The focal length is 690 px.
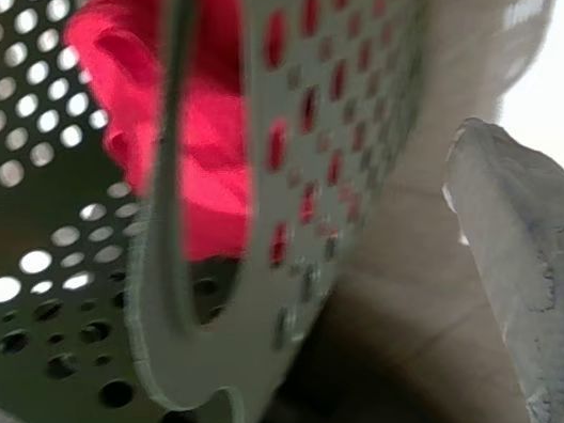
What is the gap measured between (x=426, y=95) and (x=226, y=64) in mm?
264

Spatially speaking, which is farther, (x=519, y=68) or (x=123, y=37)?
(x=519, y=68)

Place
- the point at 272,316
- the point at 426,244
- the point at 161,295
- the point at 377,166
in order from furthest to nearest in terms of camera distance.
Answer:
1. the point at 426,244
2. the point at 377,166
3. the point at 272,316
4. the point at 161,295

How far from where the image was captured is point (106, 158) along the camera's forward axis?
52.5 cm

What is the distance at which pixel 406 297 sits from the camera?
2.006ft

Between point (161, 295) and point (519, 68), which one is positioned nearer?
point (161, 295)

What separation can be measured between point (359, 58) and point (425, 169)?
250 mm

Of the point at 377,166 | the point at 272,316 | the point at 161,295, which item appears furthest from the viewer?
the point at 377,166

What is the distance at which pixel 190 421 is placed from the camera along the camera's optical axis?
0.345m

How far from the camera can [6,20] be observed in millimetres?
432

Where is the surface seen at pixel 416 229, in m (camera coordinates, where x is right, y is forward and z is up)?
(0.100, 0.573, -0.013)

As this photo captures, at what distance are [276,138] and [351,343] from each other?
453mm

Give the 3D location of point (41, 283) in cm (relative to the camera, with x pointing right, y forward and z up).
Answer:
(-15.7, 43.2, -4.8)

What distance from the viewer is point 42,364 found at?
378 millimetres

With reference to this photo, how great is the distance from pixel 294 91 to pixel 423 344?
0.433 metres

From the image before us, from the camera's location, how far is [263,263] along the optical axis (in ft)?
0.800

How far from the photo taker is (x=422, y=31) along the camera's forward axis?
18.11 inches

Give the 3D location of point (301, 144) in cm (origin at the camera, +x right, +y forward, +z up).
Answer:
(0.6, 25.6, 2.4)

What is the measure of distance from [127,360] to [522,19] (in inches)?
12.57

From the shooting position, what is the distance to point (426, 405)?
2.129 feet

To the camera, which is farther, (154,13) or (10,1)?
(10,1)

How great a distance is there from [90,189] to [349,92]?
0.869 feet

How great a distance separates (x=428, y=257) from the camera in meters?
0.582
